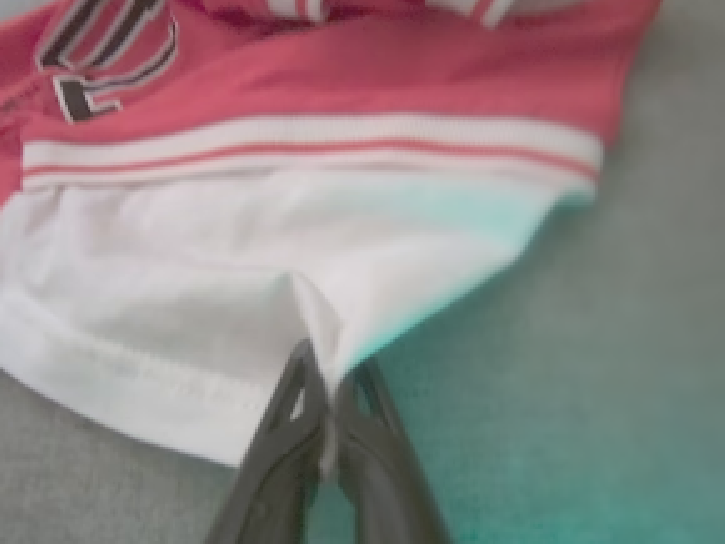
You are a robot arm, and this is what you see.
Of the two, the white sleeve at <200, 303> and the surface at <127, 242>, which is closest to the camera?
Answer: white sleeve at <200, 303>
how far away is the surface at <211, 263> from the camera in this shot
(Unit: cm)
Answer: 11.9
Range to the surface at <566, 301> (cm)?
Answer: 11.2
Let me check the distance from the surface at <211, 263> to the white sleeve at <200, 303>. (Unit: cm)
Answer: 1.4
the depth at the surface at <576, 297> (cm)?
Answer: 11.2
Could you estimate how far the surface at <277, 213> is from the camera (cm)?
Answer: 12.6
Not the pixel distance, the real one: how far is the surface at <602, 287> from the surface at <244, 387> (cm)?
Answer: 7.9
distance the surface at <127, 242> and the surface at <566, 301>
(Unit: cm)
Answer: 10.6
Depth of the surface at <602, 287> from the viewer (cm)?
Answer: 11.2
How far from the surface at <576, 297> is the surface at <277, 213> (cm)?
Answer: 7.0
